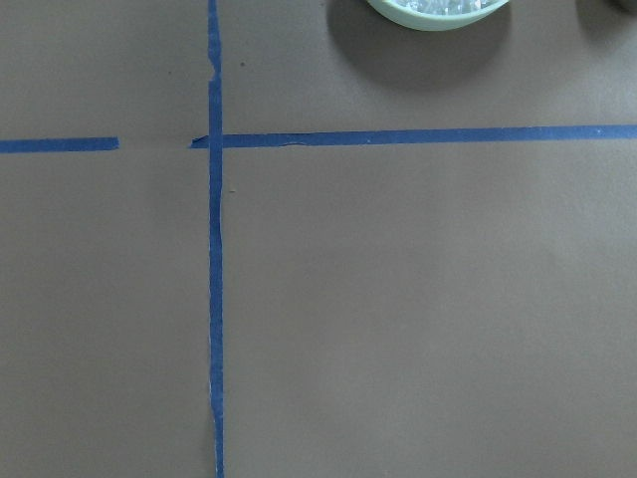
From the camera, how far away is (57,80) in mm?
344

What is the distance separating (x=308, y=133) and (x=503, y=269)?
17.5 cm

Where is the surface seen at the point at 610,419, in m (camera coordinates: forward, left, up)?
(0.333, -0.211, -0.133)

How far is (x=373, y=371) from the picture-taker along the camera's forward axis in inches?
13.22

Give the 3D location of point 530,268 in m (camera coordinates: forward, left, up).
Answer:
(0.337, -0.155, -0.023)

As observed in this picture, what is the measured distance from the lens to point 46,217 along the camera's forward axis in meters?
0.341

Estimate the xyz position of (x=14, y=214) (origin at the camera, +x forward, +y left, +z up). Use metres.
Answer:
(0.341, 0.227, 0.017)

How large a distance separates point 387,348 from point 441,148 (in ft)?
0.498

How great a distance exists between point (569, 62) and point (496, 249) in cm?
15.0

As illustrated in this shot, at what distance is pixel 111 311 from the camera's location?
339mm

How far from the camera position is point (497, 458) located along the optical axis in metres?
0.333

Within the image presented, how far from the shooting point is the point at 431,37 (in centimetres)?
34.3

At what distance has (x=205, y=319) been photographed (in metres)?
0.338

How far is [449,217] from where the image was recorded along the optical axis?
13.34 inches

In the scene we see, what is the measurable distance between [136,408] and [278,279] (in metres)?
0.140

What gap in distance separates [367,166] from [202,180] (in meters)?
0.123

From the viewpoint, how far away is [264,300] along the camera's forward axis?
0.338 metres

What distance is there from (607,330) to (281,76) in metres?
0.304
